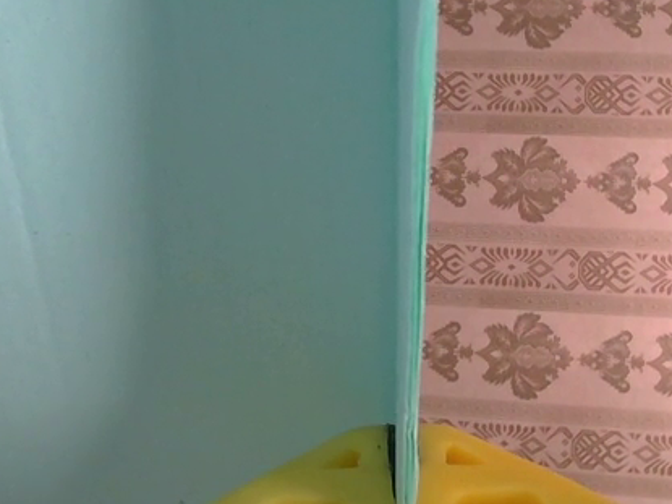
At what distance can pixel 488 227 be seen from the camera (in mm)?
505

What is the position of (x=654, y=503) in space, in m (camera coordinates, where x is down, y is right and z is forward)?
(0.197, 0.250, 0.483)

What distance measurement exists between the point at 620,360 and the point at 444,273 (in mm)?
155

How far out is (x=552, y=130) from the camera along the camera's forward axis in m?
0.493

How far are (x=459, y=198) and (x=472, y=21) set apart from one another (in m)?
0.146

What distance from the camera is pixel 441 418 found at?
20.27 inches

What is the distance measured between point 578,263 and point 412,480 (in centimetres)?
45.9

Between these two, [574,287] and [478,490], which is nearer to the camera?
[478,490]

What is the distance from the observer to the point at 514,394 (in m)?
0.503

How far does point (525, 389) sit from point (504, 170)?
0.177 metres

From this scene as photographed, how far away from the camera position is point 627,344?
19.10 inches

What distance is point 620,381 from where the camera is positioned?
48.7cm

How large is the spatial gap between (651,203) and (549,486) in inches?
18.55

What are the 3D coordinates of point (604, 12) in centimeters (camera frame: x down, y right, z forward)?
(-19.3, 21.7, 48.3)

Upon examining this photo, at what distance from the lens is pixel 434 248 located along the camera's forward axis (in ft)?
1.684

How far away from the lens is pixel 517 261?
0.501 m

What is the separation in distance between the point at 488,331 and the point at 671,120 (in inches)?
8.76

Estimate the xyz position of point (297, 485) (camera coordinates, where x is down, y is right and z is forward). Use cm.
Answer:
(2.7, -0.4, 7.5)

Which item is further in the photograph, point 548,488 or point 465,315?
point 465,315

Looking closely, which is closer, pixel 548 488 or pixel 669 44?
pixel 548 488

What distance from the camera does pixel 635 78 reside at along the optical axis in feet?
1.573
